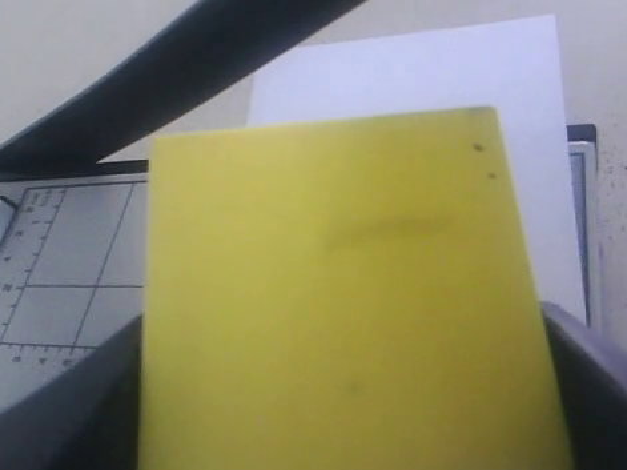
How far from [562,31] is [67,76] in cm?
26.2

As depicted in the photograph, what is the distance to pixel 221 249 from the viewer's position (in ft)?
0.339

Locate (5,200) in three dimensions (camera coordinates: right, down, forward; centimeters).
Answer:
(-11.7, -1.3, 25.8)

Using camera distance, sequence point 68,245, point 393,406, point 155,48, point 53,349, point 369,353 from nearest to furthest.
point 393,406 < point 369,353 < point 155,48 < point 53,349 < point 68,245

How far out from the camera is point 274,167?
0.350 ft

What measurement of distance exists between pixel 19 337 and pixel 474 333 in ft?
0.584

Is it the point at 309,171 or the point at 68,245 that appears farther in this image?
the point at 68,245

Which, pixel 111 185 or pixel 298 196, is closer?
pixel 298 196

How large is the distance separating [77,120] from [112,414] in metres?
0.165

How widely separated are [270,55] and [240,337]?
104 mm

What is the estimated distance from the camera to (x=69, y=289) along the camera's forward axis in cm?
22.8

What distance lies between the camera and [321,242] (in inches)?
4.00

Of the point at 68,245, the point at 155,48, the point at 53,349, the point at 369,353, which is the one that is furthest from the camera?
the point at 68,245

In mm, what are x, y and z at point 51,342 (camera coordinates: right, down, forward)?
(-84, 34, 219)

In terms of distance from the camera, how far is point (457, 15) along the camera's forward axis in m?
0.274

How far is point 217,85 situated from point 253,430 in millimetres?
139

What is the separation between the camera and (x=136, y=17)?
37.3 centimetres

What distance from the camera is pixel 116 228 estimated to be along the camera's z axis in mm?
234

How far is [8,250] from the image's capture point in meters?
0.249

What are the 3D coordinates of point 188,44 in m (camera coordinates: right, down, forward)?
(-0.035, -0.053, 0.184)

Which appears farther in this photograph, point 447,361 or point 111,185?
point 111,185

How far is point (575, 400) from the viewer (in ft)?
0.300
